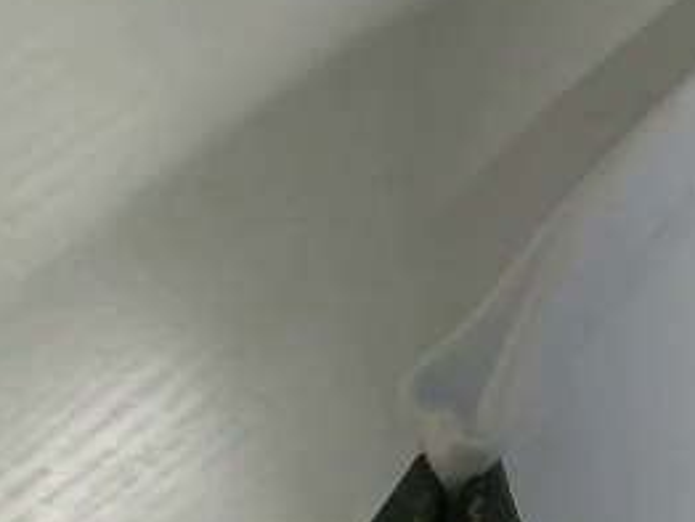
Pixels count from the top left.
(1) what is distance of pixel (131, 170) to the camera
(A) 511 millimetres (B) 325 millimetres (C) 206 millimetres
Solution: (C) 206 millimetres
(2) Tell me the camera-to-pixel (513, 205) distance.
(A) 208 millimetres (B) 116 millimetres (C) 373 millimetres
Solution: (A) 208 millimetres
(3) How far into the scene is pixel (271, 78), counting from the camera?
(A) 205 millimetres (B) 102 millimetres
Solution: (A) 205 millimetres
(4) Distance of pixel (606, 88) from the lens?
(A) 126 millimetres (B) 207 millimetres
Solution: (B) 207 millimetres
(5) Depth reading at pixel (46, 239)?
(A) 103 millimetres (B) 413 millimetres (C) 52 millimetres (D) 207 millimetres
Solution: (D) 207 millimetres
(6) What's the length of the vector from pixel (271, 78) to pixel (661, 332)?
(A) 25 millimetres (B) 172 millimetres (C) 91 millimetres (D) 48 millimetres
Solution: (C) 91 millimetres
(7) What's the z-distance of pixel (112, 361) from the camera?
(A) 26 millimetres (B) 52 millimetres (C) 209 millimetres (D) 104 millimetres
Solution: (C) 209 millimetres
